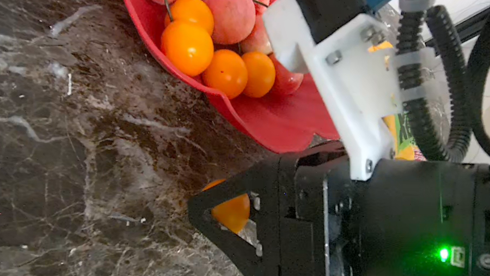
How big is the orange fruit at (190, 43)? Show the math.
True size ≈ 2.8 cm
Opposite edges: (171, 61), (206, 31)
Size in the image = √((206 - 171)² + (61 - 31)²) = 46 px
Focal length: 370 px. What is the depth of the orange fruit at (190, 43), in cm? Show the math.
Distance = focal length · true size / size in the image = 370 · 2.8 / 46 = 22.5 cm
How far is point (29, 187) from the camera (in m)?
0.172
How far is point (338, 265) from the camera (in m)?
0.148
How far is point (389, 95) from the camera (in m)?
0.165
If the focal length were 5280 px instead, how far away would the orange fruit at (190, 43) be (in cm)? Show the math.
Distance = focal length · true size / size in the image = 5280 · 2.8 / 46 = 321.4 cm
